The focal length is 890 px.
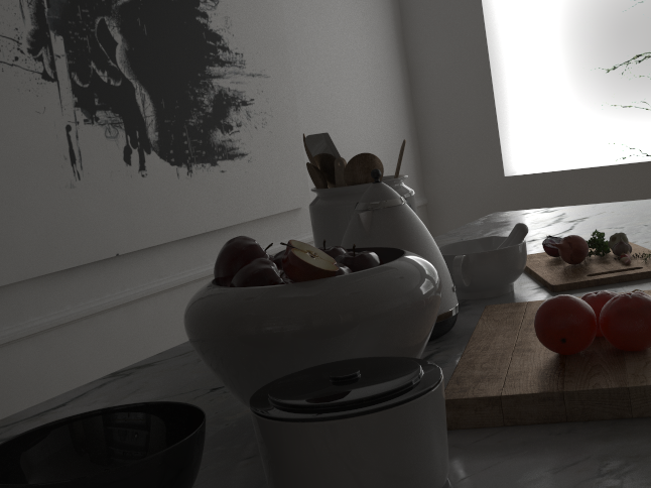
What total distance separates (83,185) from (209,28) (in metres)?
0.84

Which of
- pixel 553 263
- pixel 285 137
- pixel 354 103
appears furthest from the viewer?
pixel 354 103

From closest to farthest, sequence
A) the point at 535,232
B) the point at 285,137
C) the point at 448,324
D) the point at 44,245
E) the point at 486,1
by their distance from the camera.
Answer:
the point at 448,324
the point at 535,232
the point at 44,245
the point at 285,137
the point at 486,1

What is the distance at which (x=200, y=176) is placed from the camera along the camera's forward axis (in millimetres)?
3108

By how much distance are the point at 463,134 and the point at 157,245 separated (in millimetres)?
2061

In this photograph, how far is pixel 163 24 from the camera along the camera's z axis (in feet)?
9.83

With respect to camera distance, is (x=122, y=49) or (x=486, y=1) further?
(x=486, y=1)

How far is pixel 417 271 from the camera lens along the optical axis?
90cm

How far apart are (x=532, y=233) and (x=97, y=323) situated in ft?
4.51

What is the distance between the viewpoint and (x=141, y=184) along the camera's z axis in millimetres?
2870

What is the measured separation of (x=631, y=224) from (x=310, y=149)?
889 millimetres

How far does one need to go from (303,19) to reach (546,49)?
1510 mm

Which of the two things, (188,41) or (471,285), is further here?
(188,41)

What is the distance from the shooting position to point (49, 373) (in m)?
2.59

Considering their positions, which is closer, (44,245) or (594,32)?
(44,245)

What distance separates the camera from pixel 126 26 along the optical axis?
285 cm

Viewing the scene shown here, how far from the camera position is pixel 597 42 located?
4.47m

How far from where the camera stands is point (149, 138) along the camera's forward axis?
2.91m

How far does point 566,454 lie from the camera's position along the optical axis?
74 centimetres

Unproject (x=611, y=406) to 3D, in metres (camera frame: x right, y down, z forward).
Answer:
(0.26, 0.15, 0.80)

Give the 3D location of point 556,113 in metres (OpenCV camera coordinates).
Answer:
(1.23, -0.69, 4.65)

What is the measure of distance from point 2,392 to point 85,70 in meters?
0.95

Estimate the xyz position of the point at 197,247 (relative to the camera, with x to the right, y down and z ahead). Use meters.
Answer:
(-0.44, 0.01, 3.14)
